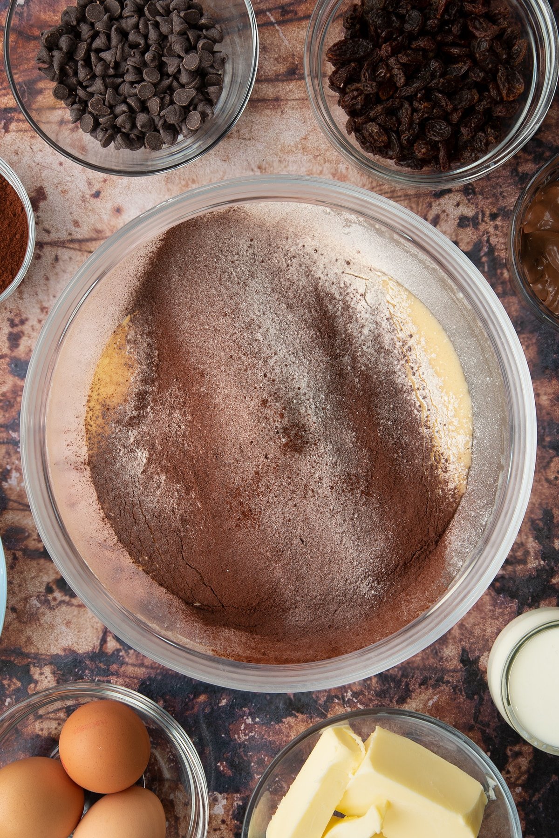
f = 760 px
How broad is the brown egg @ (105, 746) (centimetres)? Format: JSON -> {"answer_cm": 4.4}
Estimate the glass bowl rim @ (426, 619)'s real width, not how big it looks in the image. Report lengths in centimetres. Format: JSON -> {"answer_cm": 25.4}
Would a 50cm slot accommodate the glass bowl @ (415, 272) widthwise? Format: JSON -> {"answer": true}
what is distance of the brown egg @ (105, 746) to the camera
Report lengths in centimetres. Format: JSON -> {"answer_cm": 35.2}
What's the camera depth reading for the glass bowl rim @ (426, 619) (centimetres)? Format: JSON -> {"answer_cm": 38.2}
